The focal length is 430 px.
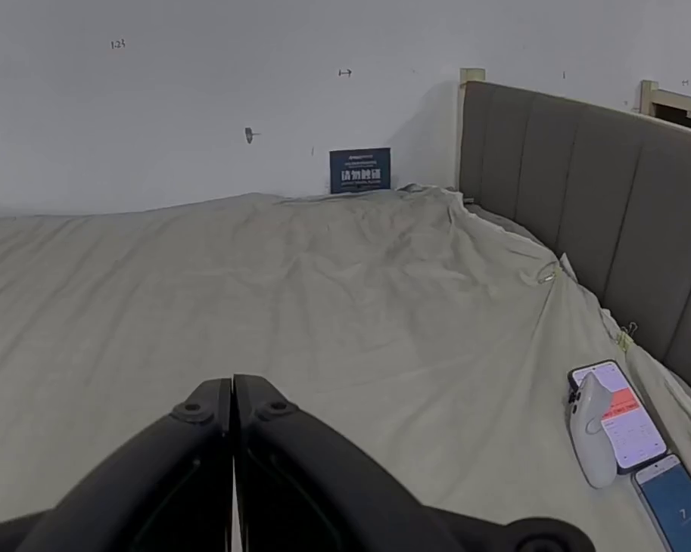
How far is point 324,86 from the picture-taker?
3.544 feet

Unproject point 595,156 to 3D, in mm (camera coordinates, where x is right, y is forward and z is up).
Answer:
(419, 625, 170)

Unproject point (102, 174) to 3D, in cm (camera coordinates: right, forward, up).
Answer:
(-68.5, 105.6, 27.7)

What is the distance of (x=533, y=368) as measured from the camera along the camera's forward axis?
1.789 ft

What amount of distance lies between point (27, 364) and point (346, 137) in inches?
37.95

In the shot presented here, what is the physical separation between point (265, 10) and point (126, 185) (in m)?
0.631

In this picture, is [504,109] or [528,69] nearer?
[504,109]

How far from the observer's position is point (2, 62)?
827 mm

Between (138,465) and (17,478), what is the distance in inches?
18.13

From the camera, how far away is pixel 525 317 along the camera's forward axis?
63.7cm

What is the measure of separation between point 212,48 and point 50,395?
0.918m

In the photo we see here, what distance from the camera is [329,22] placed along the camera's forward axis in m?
1.000

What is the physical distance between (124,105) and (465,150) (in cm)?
93.3

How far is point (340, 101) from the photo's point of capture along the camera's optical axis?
111.0 centimetres

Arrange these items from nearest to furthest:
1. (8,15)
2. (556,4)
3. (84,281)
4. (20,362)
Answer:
(20,362) < (84,281) < (8,15) < (556,4)

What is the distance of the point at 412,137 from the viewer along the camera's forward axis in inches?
47.29

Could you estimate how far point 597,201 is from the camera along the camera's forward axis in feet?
2.075

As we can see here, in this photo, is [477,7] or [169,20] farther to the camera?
[477,7]

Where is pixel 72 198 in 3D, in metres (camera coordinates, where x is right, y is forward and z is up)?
(-0.796, 1.068, 0.208)

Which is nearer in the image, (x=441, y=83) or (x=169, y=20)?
(x=169, y=20)

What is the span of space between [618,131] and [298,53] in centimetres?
80.7

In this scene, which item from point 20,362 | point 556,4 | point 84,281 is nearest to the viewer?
point 20,362

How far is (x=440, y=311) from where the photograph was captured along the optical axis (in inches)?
26.27
